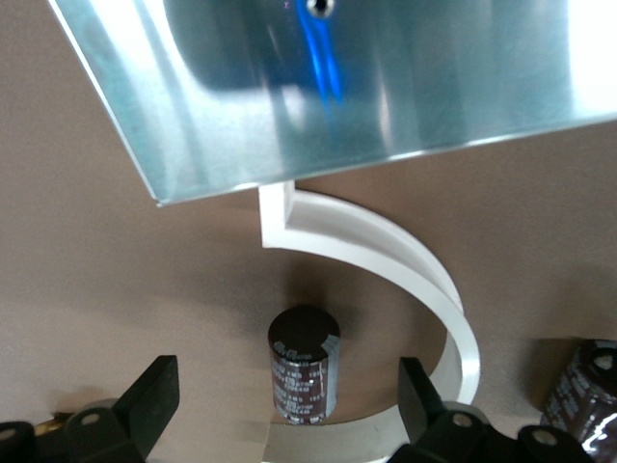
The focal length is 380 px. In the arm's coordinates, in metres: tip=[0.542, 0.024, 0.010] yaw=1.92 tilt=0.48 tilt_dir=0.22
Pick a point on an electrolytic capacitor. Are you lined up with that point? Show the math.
Electrolytic capacitor: pixel (303, 366)
Spot straight below the gripper: (288, 376)
Gap right in the image ≈ 0.008 m
Gap up in the image ≈ 0.021 m
Image right, in the arm's axes = (cos(yaw), sin(yaw)) = (cos(1.92), sin(1.92)) = (-0.342, 0.940)
Image up, in the arm's axes = (-sin(yaw), cos(yaw)) = (-0.940, -0.342)
Move = gap right · image right + gap up · image up = 0.008 · (-0.342, 0.940) + 0.021 · (-0.940, -0.342) = (-0.022, 0.000) m
Target = tip + move = (0.542, 0.024) + (-0.022, 0.000) = (0.520, 0.024) m
Distance to move = √((-0.022)² + 0.000²) = 0.022 m
Lined up (within 0.02 m)? 0.022 ≥ 0.02, so no
